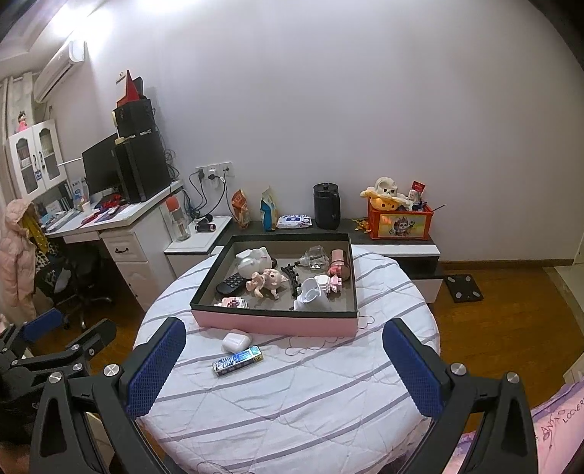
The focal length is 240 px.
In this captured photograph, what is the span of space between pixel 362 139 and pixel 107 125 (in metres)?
1.746

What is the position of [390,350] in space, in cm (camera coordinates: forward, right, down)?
(9.6, 4.8, 5.4)

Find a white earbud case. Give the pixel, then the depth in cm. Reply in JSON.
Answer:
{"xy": [236, 342], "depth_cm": 33.9}

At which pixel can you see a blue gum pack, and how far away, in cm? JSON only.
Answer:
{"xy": [238, 360], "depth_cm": 31.3}

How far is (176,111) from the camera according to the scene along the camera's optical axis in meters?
1.152

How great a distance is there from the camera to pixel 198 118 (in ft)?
3.852

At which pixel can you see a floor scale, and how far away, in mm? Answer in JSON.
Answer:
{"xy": [461, 288], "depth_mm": 1245}

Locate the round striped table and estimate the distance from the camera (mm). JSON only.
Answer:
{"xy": [287, 404], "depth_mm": 256}

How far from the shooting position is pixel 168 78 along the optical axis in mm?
1037

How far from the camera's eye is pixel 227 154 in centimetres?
127.3

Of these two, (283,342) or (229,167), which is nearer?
(283,342)

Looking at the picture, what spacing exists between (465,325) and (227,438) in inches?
54.15

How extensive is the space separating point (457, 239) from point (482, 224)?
231 millimetres

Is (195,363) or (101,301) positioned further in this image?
(101,301)

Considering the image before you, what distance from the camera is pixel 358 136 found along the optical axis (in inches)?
44.53

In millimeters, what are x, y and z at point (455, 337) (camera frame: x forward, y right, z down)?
(970, 902, 521)

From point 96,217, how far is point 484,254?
2.670m

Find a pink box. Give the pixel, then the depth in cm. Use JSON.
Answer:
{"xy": [275, 325], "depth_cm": 35.3}

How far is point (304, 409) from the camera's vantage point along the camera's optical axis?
9.74 inches

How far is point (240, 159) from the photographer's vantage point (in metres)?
1.283

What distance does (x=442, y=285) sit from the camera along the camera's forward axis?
4.324 feet
